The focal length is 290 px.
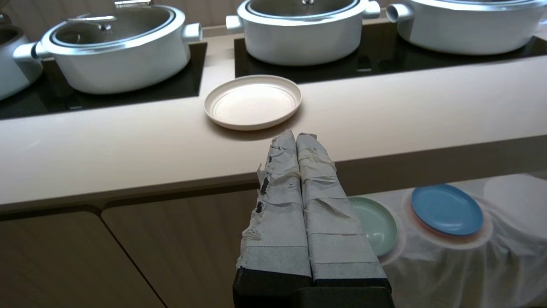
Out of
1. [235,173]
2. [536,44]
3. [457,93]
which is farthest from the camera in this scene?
[536,44]

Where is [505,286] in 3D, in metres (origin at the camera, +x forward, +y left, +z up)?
(0.849, -0.688, -0.391)

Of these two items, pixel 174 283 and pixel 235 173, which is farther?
pixel 174 283

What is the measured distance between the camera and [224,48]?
2.859 ft

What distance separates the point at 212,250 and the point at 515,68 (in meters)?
0.779

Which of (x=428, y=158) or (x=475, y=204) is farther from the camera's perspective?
(x=475, y=204)

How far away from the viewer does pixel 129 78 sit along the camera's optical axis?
26.43 inches

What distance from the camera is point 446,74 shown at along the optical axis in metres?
0.666

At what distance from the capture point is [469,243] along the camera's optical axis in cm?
79.0

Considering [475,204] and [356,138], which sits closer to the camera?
[356,138]

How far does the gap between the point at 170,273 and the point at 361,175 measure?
0.441 meters

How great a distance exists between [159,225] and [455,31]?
77.2 cm

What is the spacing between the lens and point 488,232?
0.812 meters

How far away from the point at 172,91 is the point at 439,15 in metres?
0.653

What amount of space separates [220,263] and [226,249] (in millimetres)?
54

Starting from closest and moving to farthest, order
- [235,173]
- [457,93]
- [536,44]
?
[235,173], [457,93], [536,44]

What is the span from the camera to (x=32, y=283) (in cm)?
58.9

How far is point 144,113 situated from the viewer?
2.061 ft

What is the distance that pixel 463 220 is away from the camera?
840mm

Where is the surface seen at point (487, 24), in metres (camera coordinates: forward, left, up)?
(0.654, -0.476, 0.289)

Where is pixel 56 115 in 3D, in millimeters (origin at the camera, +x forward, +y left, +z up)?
(654, 493, 88)

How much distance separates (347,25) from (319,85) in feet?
0.517

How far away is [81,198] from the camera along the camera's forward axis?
1.513ft
